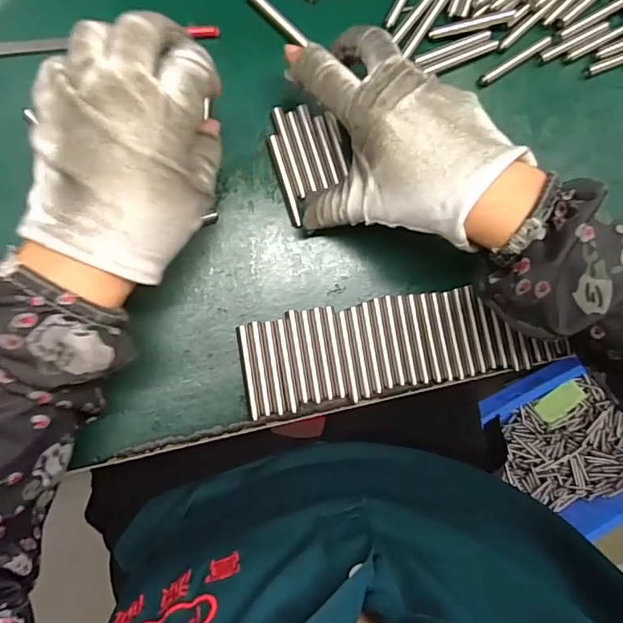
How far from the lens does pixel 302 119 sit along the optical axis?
0.311 meters

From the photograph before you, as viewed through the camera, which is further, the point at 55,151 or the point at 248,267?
the point at 248,267

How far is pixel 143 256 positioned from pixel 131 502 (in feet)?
1.165

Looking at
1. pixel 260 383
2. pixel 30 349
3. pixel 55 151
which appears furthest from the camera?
pixel 260 383

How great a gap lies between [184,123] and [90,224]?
0.062 metres

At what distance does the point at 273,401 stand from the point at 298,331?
0.151 feet

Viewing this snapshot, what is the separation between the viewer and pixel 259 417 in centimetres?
30.1

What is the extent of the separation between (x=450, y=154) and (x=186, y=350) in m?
0.188

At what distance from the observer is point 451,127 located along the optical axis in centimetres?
24.1

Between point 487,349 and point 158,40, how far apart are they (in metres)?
0.256

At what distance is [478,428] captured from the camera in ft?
1.600

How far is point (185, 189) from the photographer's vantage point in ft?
0.756

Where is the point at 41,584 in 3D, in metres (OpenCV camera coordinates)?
(-0.213, 0.216, 0.388)

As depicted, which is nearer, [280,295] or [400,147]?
[400,147]

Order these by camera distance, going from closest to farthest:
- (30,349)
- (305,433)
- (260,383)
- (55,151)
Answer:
1. (30,349)
2. (55,151)
3. (260,383)
4. (305,433)

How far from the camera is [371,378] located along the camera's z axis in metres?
0.309

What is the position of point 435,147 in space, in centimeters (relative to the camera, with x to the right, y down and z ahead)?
(6.0, -7.9, 23.5)

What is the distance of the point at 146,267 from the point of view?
0.232 meters

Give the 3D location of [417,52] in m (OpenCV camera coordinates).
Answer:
(0.071, -0.174, 0.327)

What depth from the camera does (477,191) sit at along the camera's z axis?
22.6 centimetres

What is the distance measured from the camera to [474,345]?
1.047ft

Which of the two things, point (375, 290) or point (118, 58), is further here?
point (375, 290)

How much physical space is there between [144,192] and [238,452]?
0.343 m
